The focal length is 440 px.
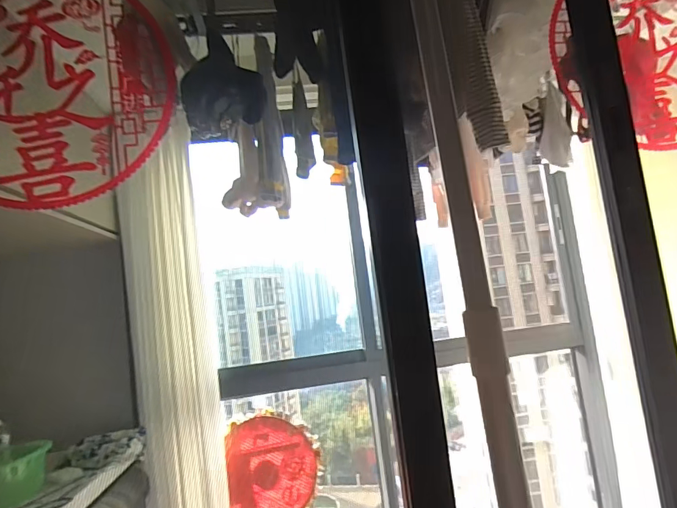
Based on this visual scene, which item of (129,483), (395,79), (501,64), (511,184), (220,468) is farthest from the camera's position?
(220,468)

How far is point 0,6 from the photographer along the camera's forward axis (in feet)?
1.835

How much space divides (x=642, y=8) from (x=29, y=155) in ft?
2.981

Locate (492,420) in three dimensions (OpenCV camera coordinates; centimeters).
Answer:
(8.8, 9.6, 25.1)

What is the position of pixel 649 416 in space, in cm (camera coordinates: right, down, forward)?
(40.1, 20.9, 56.3)

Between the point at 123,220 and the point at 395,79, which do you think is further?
the point at 123,220

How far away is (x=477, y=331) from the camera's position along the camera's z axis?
0.844ft

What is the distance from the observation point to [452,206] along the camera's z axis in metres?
1.559

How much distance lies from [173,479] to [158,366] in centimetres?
46.2

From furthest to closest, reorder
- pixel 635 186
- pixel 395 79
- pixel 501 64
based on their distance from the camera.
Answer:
1. pixel 395 79
2. pixel 501 64
3. pixel 635 186

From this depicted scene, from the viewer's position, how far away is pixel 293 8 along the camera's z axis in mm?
1225

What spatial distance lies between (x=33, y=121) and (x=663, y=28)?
0.926 meters

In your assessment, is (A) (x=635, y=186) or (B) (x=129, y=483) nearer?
(A) (x=635, y=186)

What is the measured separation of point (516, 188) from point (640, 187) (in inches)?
17.98

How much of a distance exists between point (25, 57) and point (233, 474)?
1.834 meters

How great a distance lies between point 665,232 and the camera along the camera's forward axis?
238.2 centimetres

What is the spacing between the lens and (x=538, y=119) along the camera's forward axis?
1.590 metres

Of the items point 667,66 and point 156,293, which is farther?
point 156,293

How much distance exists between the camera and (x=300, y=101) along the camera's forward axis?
1.543m

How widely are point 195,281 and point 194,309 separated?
0.121m

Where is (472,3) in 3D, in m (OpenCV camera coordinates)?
(0.292, -0.547, 0.954)

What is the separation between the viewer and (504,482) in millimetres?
247

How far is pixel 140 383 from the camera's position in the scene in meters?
1.858
